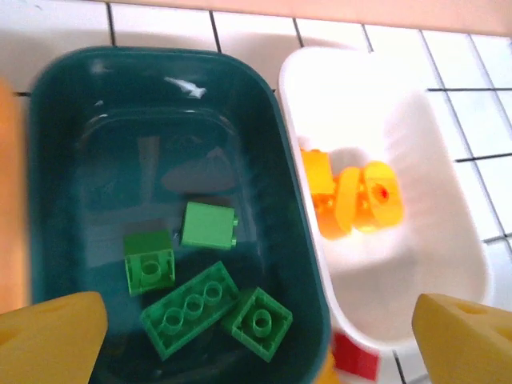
Question: Which gripper-frame move puts the fingers right at the white tray at (368,104)? In mm, please. Just the number. Count right and up and forward as positive.
Answer: (+121, +7, +282)

Question: Does the dark teal tray at (120,152) appear on the right-hand side relative to the gripper?
Answer: nope

Question: Determine if the end effector, advanced 320 millimeters along its pointing direction, would still be short of the dark teal tray at (120,152).
Answer: nope

